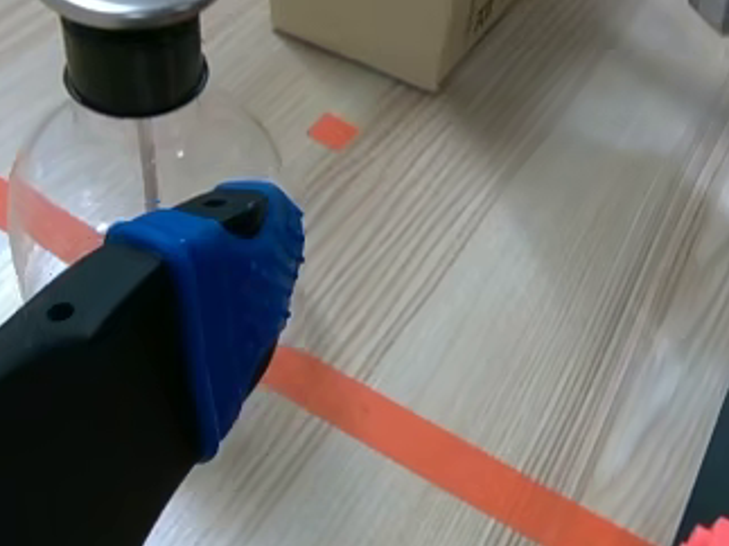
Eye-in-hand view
3D distance between pixel [396, 71] and pixel [278, 513]: 222 mm
further back: pixel [396, 71] or pixel [161, 353]: Pixel [396, 71]
distant one of pixel [16, 39], pixel [278, 513]: Pixel [16, 39]
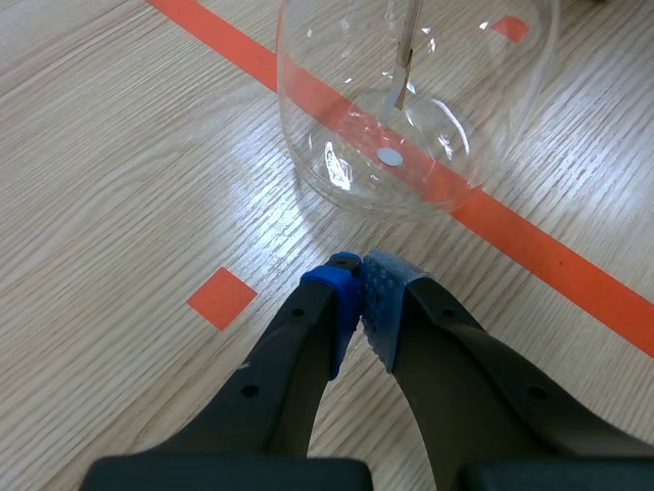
3D distance between pixel [168, 39] and pixel [482, 244]: 201 mm
further back: pixel [548, 85] or pixel [198, 403]: Pixel [548, 85]
distant one of pixel [252, 123], pixel [535, 251]: Pixel [252, 123]
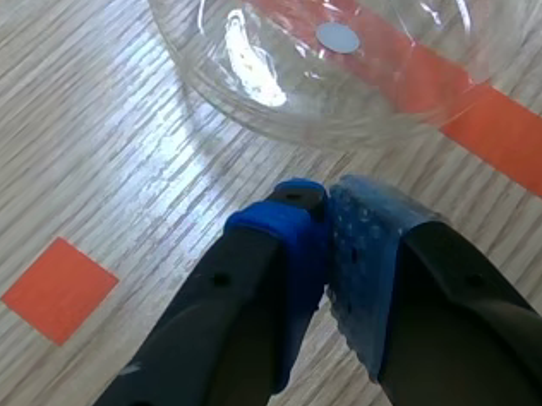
3D distance between pixel [295, 220] and pixel [491, 317]: 36 mm
distant one of pixel [525, 280], pixel [451, 62]: Pixel [451, 62]
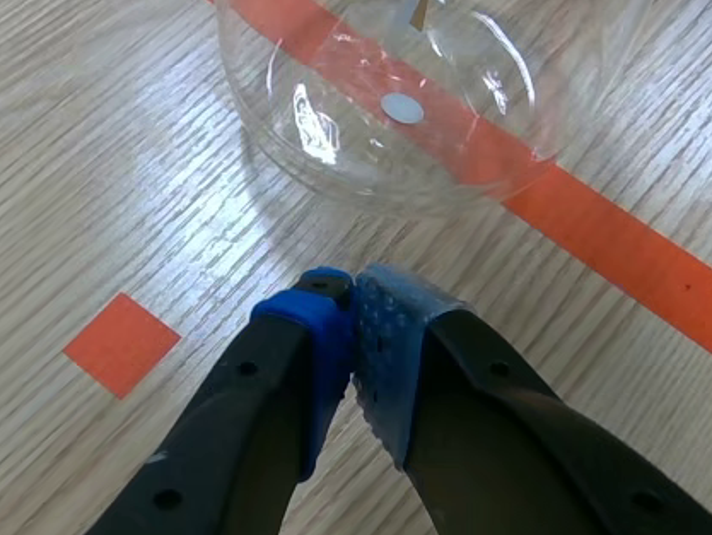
3D distance between pixel [118, 192] and pixel [38, 192]: 21 mm
distant one of pixel [111, 11], pixel [581, 330]: Pixel [111, 11]
